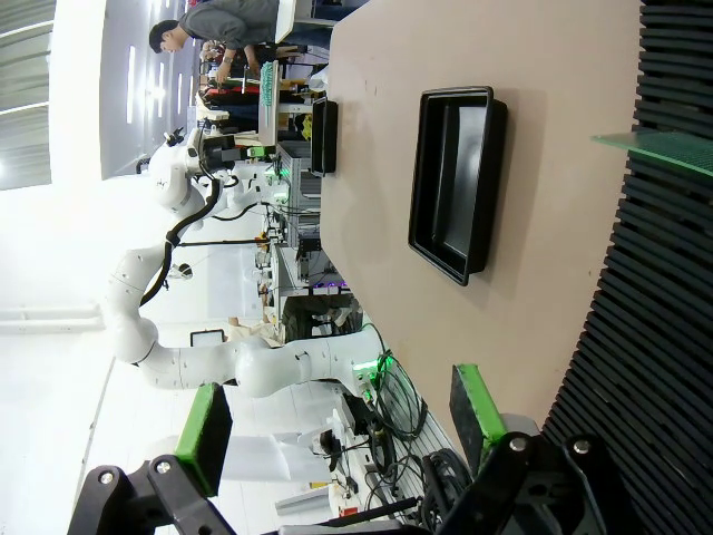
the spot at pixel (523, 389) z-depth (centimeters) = 34.3
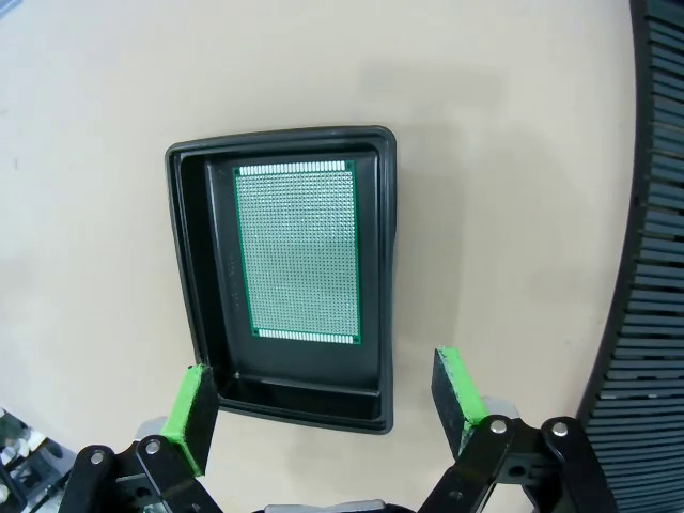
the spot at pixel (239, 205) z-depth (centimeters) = 24.5
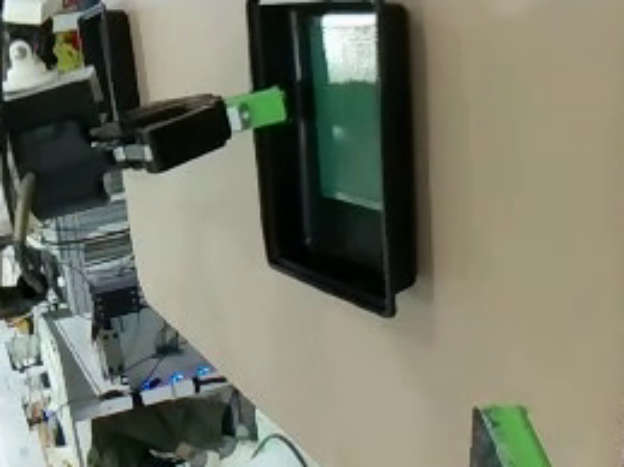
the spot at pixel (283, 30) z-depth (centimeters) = 56.0
